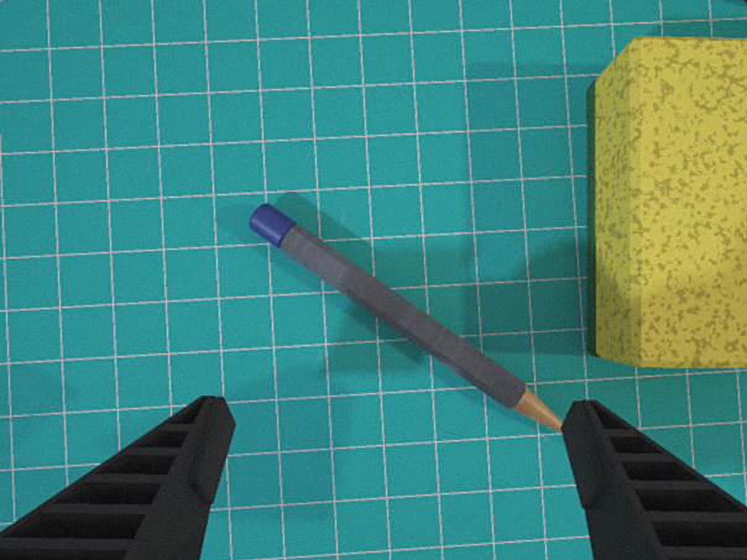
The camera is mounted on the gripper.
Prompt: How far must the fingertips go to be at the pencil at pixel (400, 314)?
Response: About 41 mm

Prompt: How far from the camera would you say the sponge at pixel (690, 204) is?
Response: About 130 mm

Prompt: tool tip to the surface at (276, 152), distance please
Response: About 99 mm

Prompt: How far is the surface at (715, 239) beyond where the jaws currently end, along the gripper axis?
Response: About 43 mm

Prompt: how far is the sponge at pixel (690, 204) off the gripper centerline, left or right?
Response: Right 81 mm

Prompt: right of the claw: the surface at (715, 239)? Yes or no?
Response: Yes

